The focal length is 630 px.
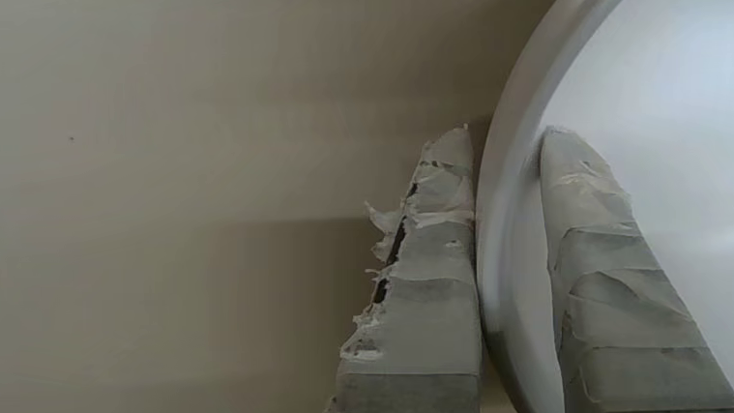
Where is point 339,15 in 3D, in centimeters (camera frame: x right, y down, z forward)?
(-0.6, -4.5, 14.9)

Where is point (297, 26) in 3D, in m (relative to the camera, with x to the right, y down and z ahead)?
(-0.016, -0.042, 0.151)

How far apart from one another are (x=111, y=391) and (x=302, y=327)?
6.8 cm

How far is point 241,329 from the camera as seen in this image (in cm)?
19.4

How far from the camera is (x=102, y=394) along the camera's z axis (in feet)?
0.696

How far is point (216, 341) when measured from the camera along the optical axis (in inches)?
7.82

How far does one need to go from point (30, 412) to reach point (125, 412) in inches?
1.13

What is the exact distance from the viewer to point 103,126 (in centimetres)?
16.3

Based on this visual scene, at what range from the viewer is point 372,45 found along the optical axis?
0.498 ft

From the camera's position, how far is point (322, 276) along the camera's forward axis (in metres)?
0.182

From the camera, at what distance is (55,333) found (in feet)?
0.659

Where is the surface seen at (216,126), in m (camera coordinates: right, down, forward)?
(-0.037, -0.020, 0.163)

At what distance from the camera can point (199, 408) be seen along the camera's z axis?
210 millimetres

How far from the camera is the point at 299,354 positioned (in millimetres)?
195
